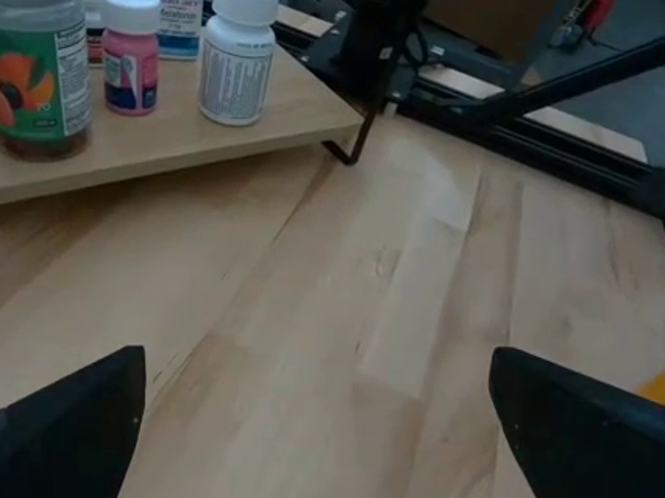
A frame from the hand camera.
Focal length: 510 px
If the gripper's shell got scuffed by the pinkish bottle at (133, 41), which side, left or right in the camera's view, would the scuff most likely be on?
left
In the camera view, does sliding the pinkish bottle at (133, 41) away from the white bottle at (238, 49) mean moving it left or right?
left
